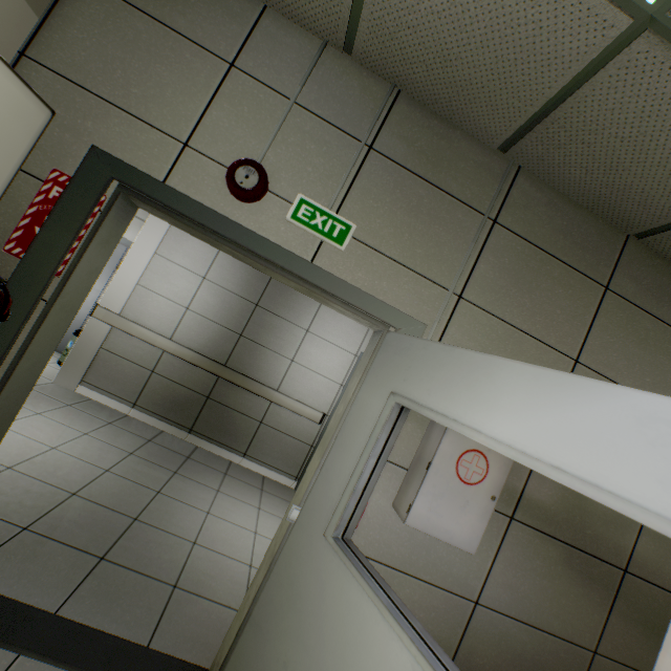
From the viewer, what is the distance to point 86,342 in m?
4.44

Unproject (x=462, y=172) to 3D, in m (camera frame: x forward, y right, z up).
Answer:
(1.90, 0.72, 0.92)

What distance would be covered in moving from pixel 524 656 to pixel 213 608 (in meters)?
1.89

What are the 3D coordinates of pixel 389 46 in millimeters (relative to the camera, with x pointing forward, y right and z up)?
(1653, 266, 1423)

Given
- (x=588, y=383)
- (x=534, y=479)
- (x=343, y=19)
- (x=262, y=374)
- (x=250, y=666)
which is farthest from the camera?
(x=262, y=374)

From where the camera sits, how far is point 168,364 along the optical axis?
15.2ft

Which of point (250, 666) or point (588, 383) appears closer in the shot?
point (588, 383)

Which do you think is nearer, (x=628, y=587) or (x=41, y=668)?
(x=41, y=668)

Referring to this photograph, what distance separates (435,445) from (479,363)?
0.60m

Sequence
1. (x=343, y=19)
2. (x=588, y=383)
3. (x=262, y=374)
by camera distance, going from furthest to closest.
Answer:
(x=262, y=374)
(x=343, y=19)
(x=588, y=383)

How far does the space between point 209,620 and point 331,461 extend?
4.97 feet

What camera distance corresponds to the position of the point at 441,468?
1.62m

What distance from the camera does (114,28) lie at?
5.37 feet

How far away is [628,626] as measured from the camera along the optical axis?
6.46 feet

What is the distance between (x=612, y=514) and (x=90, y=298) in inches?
276

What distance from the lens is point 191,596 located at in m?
2.22

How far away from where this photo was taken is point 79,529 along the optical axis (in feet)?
7.55

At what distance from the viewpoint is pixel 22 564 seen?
1886mm

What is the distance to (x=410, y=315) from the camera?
5.98 ft

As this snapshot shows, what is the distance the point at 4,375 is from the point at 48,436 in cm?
218

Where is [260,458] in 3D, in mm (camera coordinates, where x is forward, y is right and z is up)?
(4770, -1066, -1751)

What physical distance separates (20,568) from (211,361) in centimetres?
295
